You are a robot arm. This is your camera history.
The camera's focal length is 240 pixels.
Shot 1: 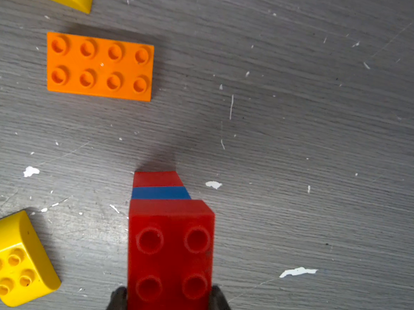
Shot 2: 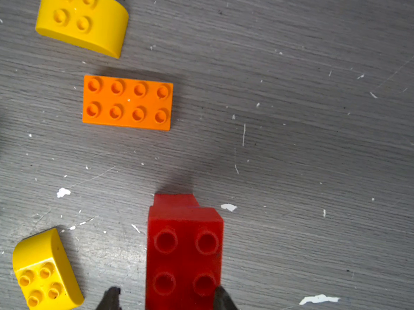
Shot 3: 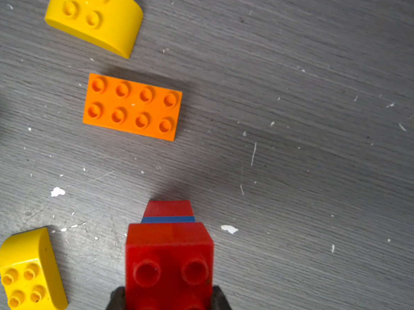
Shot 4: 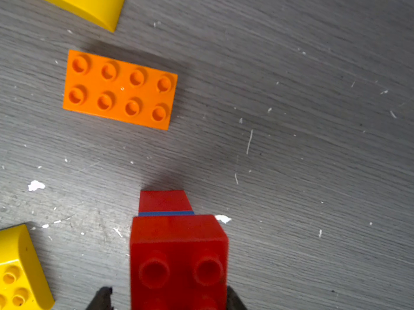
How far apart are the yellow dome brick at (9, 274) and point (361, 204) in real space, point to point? 251 mm
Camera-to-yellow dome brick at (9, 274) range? 130 mm
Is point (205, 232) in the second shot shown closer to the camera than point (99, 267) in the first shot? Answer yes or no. Yes
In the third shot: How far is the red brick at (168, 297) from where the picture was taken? 80 mm
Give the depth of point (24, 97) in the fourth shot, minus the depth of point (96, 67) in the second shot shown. -37 mm
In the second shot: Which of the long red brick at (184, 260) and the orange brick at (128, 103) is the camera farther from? The orange brick
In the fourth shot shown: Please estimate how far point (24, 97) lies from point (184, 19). 111 mm
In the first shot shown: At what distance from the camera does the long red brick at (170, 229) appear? 77 mm
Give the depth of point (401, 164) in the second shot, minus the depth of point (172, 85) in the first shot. 50 mm
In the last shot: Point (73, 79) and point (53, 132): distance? 40 mm
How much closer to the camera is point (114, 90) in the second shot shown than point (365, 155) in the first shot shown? 53 mm
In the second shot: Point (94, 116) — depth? 151 mm
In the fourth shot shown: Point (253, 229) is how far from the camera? 181 mm
